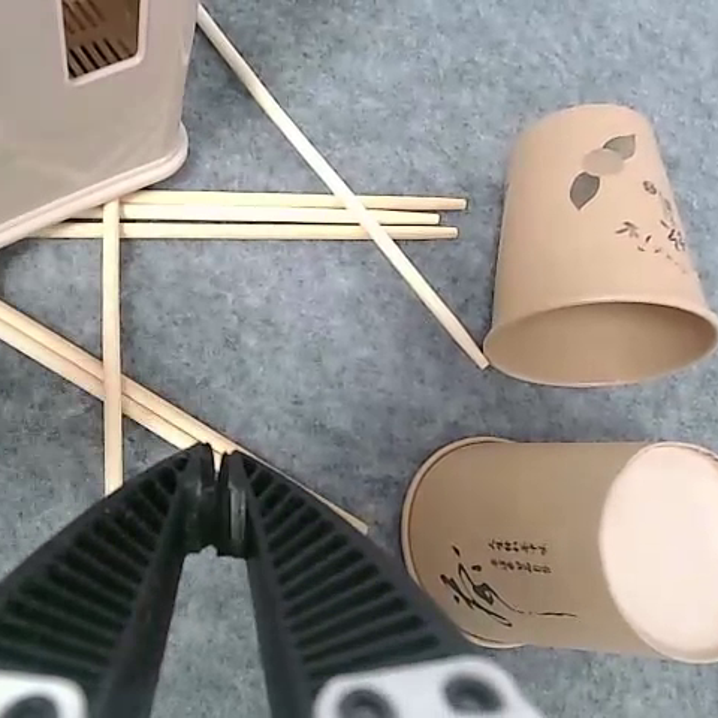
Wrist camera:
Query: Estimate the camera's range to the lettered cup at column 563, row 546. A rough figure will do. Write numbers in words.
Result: Seventeen centimetres
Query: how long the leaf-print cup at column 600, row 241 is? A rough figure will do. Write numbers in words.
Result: Ten centimetres
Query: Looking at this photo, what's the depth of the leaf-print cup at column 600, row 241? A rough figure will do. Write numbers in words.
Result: Twenty-two centimetres
